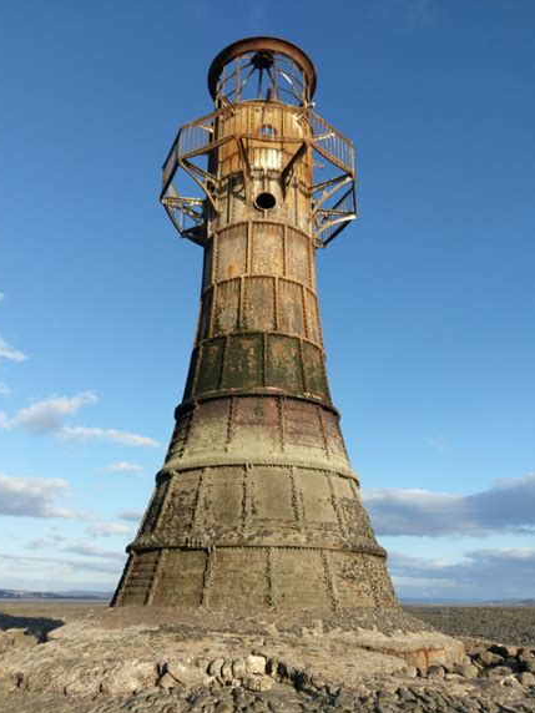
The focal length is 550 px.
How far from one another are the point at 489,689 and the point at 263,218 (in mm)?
12534

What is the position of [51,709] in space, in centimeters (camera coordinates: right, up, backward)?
(-293, -480, -740)

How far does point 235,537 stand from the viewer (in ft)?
37.2

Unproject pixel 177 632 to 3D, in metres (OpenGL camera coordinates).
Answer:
(-1.63, -5.00, -9.91)

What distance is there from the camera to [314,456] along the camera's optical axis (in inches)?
519

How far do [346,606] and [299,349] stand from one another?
654cm

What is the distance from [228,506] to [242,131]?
38.0 ft

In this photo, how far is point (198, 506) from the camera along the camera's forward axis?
40.0 ft

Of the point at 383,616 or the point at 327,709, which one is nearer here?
the point at 327,709

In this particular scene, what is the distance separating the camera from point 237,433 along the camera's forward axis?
1320 centimetres

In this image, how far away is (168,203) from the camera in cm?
1807

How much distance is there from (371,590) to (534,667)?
3.28 meters

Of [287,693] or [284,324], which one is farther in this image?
[284,324]

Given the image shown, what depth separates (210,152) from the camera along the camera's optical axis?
18411mm

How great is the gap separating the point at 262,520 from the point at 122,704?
16.1 ft

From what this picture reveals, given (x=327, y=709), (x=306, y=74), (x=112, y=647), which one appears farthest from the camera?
(x=306, y=74)

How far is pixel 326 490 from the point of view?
1278 cm

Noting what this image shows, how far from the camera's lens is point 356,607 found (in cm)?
1116

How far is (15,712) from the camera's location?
7.49 metres

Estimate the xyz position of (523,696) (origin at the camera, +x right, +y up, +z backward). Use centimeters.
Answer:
(380, -506, -821)

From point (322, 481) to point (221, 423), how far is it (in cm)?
281

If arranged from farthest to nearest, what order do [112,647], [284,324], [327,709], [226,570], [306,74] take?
[306,74]
[284,324]
[226,570]
[112,647]
[327,709]
